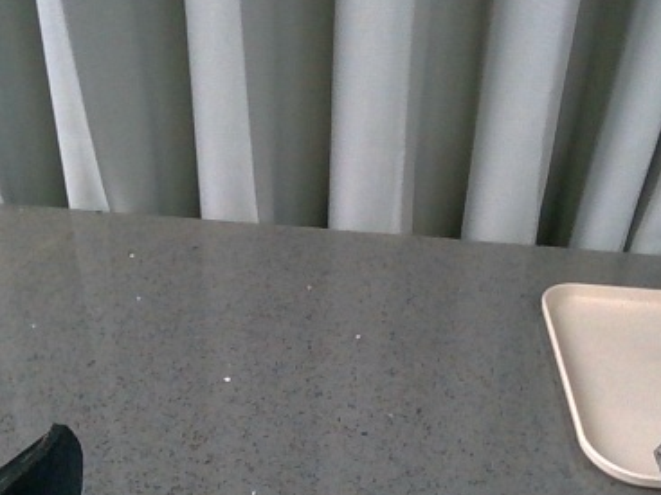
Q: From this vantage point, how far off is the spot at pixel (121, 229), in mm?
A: ~698mm.
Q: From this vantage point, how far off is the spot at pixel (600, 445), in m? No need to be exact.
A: ~0.44m.
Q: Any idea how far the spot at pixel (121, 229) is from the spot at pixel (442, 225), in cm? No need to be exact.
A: ~32cm.
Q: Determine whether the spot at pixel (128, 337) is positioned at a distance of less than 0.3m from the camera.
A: No.
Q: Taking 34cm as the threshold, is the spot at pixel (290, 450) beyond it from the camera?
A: Yes.
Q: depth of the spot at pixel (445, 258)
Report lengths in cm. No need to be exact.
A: ~67cm.
